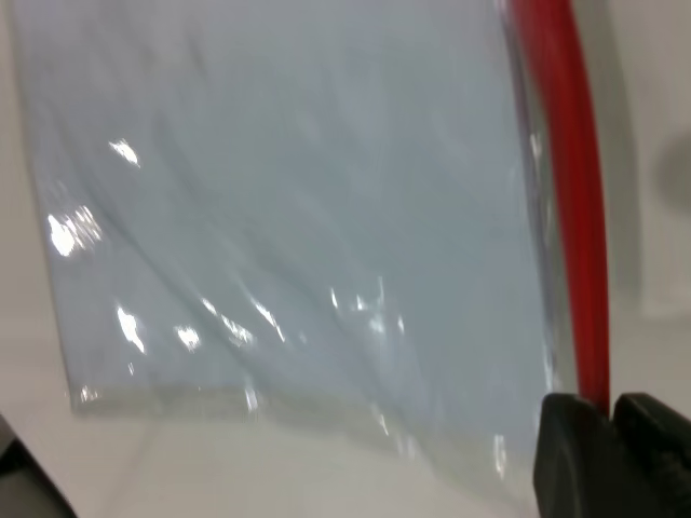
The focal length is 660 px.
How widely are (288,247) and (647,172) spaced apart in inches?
4.51

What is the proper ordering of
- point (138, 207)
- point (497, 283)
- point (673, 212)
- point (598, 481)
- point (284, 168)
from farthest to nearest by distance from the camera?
point (138, 207)
point (284, 168)
point (497, 283)
point (673, 212)
point (598, 481)

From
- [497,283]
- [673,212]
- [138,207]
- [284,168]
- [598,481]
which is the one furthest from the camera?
[138,207]

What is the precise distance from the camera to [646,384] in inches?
7.43

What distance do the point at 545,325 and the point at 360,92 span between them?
0.093 m

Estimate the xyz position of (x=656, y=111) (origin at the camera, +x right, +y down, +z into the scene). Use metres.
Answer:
(0.086, -0.042, 0.180)

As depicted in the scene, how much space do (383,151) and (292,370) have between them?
0.084 m

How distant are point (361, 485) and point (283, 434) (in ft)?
0.109

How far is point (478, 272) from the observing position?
204 millimetres

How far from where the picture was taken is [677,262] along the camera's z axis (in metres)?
0.182

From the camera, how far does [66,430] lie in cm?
28.4

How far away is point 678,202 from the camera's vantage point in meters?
0.180

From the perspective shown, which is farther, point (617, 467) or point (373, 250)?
point (373, 250)

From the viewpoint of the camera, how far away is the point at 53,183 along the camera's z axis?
0.270m

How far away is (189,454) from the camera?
0.850 feet

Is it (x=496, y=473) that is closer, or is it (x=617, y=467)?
(x=617, y=467)

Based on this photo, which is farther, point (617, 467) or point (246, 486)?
point (246, 486)

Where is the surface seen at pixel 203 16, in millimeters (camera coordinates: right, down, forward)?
(-48, -87, 233)

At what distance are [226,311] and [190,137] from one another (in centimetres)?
6.5

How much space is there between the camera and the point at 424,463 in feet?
0.719

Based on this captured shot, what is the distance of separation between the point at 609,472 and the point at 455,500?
0.128 meters

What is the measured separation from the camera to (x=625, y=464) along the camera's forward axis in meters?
0.101

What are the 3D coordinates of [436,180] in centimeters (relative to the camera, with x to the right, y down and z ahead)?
(3.0, -2.6, 20.6)
